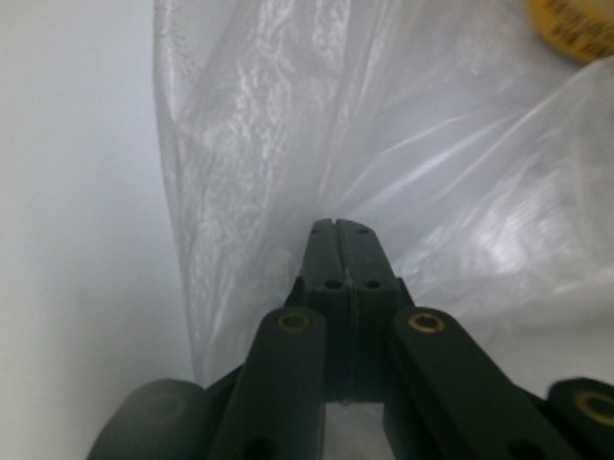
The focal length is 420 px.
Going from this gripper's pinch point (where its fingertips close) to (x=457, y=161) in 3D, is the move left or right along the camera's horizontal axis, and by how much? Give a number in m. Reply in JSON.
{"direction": "right", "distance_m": 0.038}

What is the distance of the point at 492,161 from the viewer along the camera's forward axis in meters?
0.12

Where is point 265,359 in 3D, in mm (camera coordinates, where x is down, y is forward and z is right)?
(19, 60, -6)

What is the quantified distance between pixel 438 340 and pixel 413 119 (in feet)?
0.25

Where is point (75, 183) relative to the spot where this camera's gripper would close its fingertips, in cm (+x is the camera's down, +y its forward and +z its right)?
(-2.1, 1.2, -7.6)

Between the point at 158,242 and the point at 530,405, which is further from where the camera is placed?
the point at 158,242

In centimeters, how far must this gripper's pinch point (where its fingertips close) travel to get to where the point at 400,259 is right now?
1.9

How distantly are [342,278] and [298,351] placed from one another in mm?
21

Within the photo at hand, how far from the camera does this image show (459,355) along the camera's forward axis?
0.06 meters

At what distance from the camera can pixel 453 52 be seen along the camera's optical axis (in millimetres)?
129

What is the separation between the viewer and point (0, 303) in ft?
0.38

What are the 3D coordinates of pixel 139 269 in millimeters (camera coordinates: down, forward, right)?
(11, 116, -47)

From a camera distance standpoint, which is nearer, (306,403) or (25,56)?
(306,403)

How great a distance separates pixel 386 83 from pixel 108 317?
0.10 meters

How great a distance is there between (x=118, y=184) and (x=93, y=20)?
0.207 feet

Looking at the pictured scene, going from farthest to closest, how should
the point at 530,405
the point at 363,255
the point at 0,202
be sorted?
the point at 0,202
the point at 363,255
the point at 530,405

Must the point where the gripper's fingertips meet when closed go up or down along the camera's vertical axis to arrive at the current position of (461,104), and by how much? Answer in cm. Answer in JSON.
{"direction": "up", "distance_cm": 4.4}

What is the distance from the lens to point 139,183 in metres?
0.12

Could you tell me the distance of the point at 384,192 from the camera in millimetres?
116

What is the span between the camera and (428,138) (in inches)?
4.85

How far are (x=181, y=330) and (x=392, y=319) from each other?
0.06 m

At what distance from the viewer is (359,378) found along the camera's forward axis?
0.08 metres

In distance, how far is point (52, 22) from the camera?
141mm

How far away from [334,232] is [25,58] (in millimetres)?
124

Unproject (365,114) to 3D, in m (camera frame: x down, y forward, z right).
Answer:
(-0.033, 0.120, 0.017)

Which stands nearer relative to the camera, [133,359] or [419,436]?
[419,436]

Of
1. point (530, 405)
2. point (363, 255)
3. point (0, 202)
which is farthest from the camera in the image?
point (0, 202)
